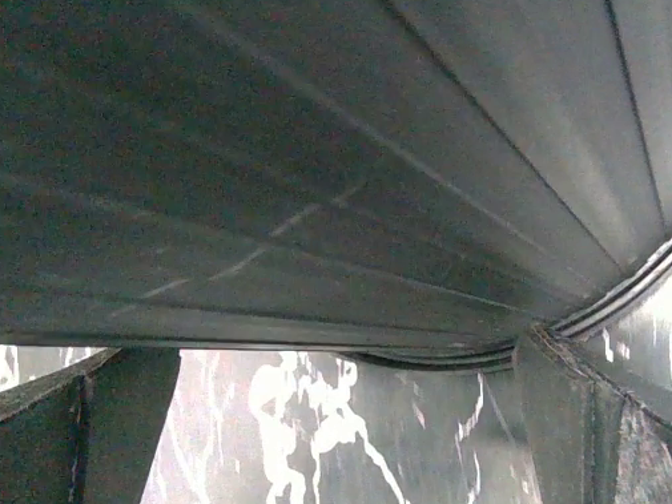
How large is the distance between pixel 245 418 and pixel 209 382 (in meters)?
0.026

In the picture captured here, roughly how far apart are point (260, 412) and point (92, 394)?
0.529 feet

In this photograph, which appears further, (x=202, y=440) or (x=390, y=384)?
(x=202, y=440)

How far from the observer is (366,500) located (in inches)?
9.01

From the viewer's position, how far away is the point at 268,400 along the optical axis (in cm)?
25.7

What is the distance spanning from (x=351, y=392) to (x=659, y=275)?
0.124m

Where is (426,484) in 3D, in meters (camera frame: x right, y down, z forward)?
(0.035, 0.090, 0.217)

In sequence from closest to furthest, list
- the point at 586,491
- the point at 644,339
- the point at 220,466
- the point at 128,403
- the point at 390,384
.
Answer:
the point at 586,491 < the point at 128,403 < the point at 644,339 < the point at 390,384 < the point at 220,466

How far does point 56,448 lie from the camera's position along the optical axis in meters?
0.093

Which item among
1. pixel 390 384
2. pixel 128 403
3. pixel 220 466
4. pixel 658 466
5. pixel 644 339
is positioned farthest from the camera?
pixel 220 466

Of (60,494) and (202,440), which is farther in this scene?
(202,440)

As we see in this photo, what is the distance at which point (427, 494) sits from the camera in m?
0.217

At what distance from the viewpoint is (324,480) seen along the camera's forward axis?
9.42 inches

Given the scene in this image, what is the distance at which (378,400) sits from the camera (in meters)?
0.231

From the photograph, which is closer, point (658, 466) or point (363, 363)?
point (658, 466)

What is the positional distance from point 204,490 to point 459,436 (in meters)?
0.129

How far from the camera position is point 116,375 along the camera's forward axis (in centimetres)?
11.5

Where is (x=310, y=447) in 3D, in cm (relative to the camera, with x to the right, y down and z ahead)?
(-1.0, 8.3, 24.4)

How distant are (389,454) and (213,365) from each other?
9.5 centimetres

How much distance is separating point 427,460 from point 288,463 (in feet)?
0.212

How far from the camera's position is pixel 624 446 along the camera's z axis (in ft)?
0.278

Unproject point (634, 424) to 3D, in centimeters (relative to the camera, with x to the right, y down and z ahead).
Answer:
(4.5, 2.6, 8.3)

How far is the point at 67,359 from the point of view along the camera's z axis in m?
0.324
